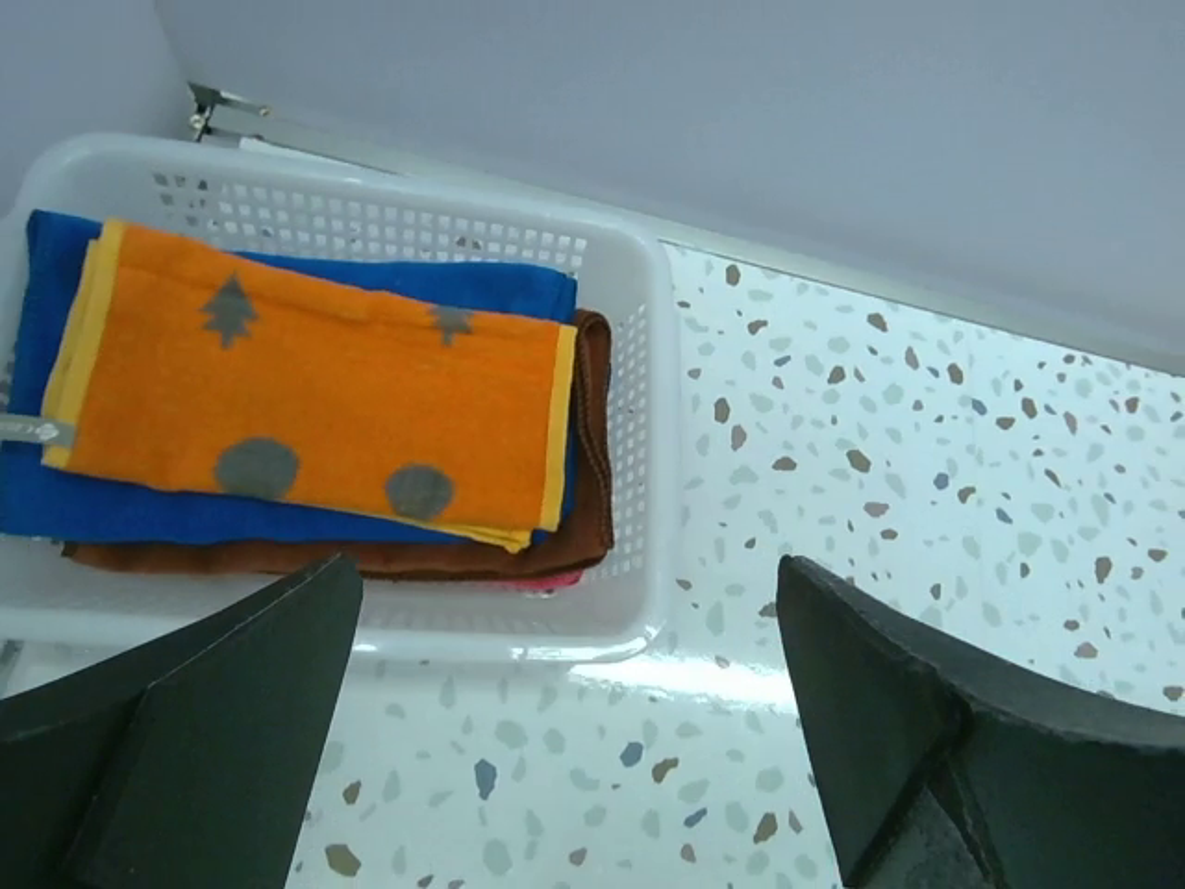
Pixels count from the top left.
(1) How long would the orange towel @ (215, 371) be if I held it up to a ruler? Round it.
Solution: Roughly 0.25 meters at its longest.
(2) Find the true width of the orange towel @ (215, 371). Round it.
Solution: 0.12 meters, roughly.
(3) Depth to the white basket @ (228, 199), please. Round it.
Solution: I'd estimate 0.41 meters.
